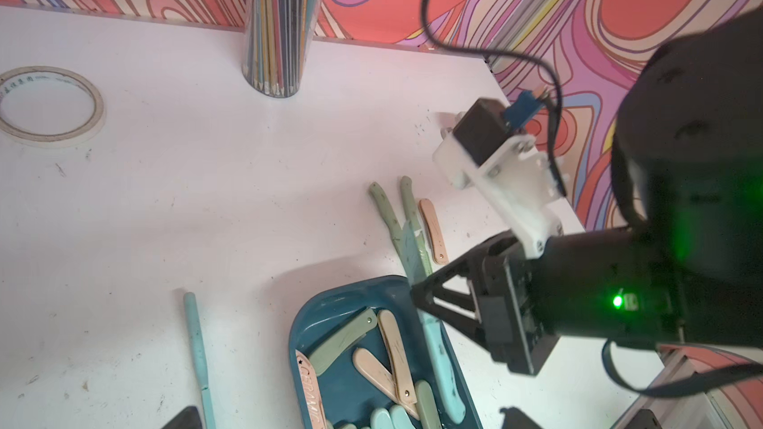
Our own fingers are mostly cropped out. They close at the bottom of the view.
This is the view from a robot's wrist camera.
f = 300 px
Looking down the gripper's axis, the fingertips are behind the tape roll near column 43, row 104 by 10.8 inches.
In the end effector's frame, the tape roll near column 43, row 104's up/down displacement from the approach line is 3.1 inches up.
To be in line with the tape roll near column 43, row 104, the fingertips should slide 12.2 inches to the left.
